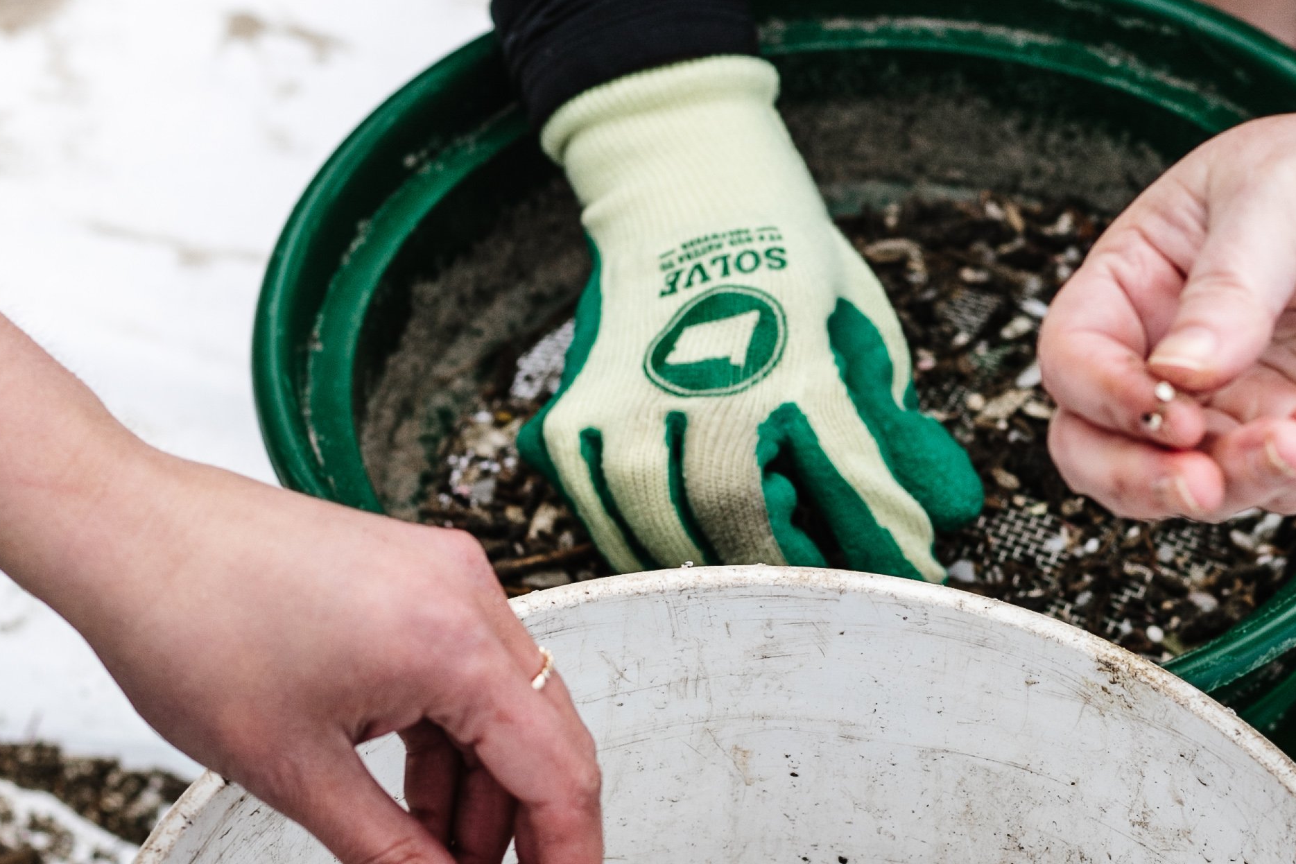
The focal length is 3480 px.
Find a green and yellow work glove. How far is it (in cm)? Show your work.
Pixel: (734, 347)
Edge pixels: (624, 80), (818, 567)
Size in the image = √((818 − 624)² + (567 − 80)²) = 524 px
Physical size ≈ 16.1 cm
Depth = focal length × physical size ÷ size in the image = 3480 × 16.1 ÷ 524 = 106.9 cm
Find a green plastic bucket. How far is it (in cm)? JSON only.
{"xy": [870, 136], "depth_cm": 124.6}
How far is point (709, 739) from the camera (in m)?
0.98
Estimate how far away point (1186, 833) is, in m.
0.93
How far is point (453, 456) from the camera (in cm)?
116.8
